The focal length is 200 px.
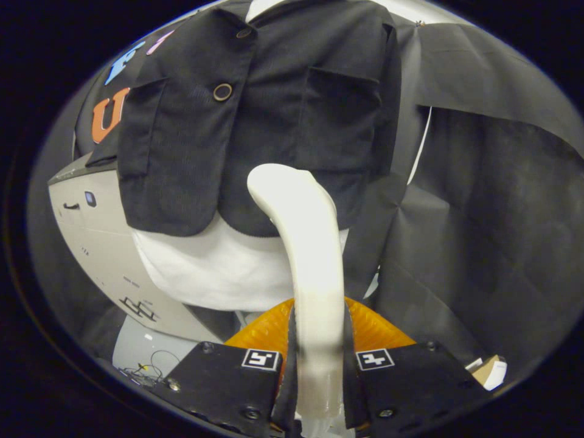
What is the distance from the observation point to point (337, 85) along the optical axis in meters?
0.166

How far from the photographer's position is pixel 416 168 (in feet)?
2.239

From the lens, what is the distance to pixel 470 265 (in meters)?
0.451

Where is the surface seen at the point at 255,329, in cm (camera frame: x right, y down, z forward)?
(-2.3, 6.8, 9.0)

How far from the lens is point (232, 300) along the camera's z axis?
0.282 meters

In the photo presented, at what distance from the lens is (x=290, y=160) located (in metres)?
0.215

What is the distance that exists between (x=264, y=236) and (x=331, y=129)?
0.562 ft

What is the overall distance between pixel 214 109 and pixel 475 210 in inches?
28.67

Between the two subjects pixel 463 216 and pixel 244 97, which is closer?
pixel 244 97

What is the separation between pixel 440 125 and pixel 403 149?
0.209 m

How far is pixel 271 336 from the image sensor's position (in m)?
0.083

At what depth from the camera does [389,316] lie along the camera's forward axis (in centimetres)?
86.1

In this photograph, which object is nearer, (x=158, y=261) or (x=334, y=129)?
(x=334, y=129)

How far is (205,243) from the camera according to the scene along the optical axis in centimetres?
24.9

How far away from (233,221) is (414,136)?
77.2 cm

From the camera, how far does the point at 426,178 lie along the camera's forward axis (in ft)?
2.077

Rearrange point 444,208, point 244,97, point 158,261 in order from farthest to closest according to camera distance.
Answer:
point 444,208 > point 158,261 > point 244,97

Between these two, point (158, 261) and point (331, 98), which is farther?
point (158, 261)

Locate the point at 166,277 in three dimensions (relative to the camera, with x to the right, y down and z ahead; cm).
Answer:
(-21.0, 10.4, 25.6)

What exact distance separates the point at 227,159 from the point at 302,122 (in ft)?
0.317

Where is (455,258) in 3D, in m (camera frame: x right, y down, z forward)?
(0.591, 0.170, 0.516)

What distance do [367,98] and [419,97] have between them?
58.8cm

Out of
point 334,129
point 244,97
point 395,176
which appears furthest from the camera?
point 395,176
